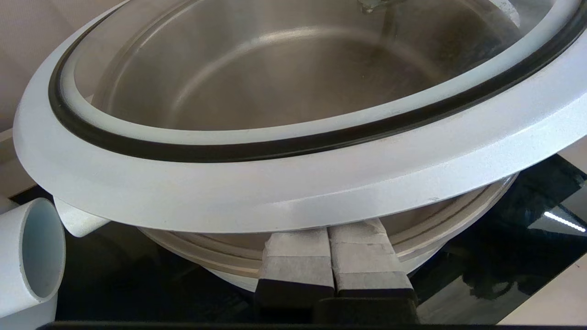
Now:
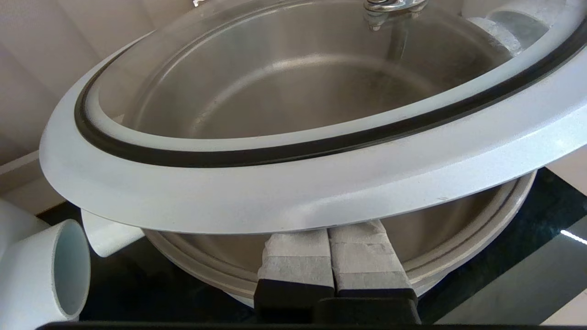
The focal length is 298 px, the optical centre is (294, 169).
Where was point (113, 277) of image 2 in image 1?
[94, 259]
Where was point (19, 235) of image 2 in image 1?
out of view
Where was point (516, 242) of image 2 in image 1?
[509, 215]
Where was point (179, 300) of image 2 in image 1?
[164, 281]
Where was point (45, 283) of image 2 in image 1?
[12, 264]
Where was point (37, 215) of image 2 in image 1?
[9, 197]
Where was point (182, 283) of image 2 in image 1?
[166, 263]
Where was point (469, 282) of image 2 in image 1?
[462, 256]
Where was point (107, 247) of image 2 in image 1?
[81, 226]
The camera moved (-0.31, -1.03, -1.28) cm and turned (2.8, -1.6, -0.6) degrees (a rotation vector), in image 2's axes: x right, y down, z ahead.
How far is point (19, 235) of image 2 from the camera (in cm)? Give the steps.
In image 1: out of view, so can't triangulate
Depth by eye ≈ 23.9 cm
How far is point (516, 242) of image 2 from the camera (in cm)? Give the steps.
In image 1: (509, 215)
Lens distortion: small
With the camera's turn undone = (509, 215) rotated by (-2.8, 1.6, 0.6) degrees = (523, 234)
Shift in y = 234 - 242 = -8 px, too small to triangulate
Depth by eye ≈ 27.1 cm
